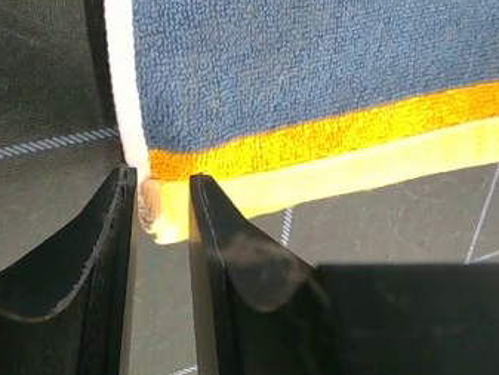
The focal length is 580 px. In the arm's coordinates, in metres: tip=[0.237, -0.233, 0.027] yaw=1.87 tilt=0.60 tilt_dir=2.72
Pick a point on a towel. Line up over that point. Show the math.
Towel: pixel (350, 9)
Where the gripper would land: (146, 169)
Offset right in the image ≈ 0.062 m
Offset up in the image ≈ 0.038 m
Image right, in the arm's axes = (cos(yaw), sin(yaw)) = (cos(1.87), sin(1.87)) = (-0.295, 0.956)
Image up, in the arm's axes = (-sin(yaw), cos(yaw)) = (-0.956, -0.295)
Move = offset right * image right + offset up * image up = 0.062 * (-0.295, 0.956) + 0.038 * (-0.956, -0.295) = (-0.055, 0.048) m
Target = tip + move = (0.237, -0.233) + (-0.055, 0.048) = (0.182, -0.185) m
Distance to move = sqrt((-0.055)^2 + 0.048^2) = 0.073 m
Lined up before the move (within 0.02 m)? 0.073 >= 0.02, so no
